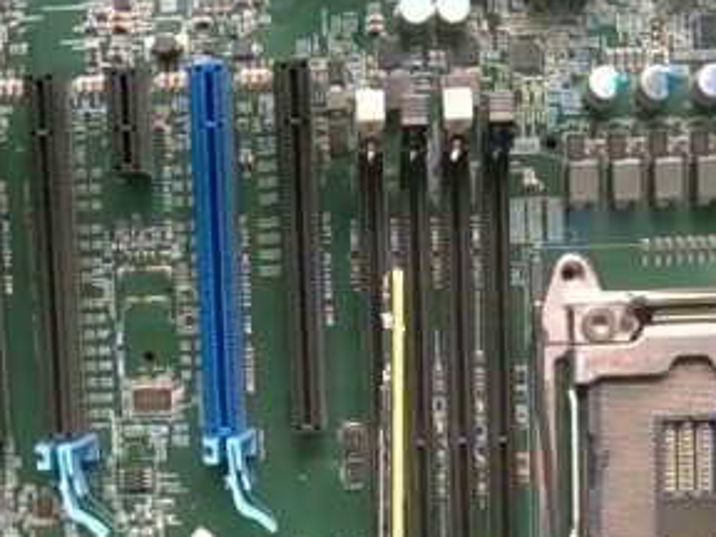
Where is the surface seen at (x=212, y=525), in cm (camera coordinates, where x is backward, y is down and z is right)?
(-24.5, 6.6, -3.7)

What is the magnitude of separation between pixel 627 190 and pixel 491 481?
0.079m

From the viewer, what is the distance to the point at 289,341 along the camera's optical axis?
24.4cm

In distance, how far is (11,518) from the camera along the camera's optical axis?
0.805ft

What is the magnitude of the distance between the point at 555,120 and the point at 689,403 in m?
0.078

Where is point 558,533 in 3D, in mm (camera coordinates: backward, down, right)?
(-241, 67, 50)

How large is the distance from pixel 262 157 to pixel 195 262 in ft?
0.101

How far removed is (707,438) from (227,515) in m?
0.122

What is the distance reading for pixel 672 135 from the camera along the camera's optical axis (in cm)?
24.7

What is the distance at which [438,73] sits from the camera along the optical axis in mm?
249

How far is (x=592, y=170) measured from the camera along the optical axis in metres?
0.244

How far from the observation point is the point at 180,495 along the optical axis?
245 millimetres

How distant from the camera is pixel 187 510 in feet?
0.803

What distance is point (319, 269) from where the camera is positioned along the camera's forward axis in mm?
245

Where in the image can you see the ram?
(399,495)
